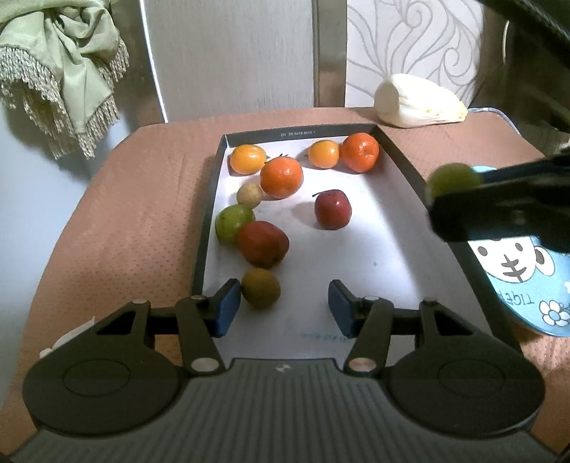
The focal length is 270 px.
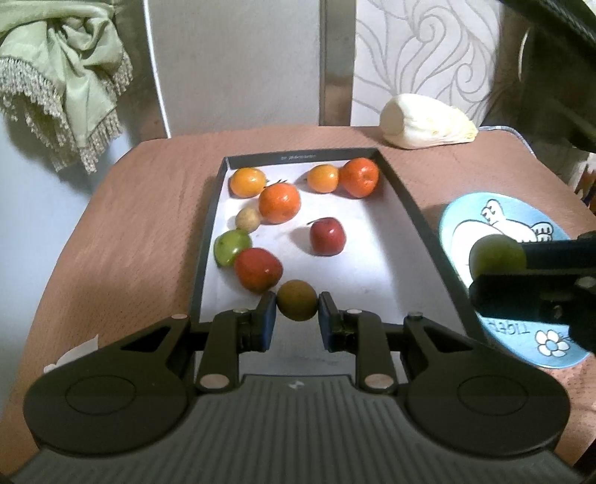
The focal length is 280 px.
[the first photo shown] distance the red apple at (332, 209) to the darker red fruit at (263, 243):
62 millimeters.
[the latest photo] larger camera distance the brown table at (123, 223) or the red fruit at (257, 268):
The brown table.
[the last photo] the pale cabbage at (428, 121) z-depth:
345 millimeters.
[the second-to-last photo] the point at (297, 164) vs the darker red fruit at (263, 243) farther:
The point at (297, 164).
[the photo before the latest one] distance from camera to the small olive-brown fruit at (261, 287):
159 millimeters.
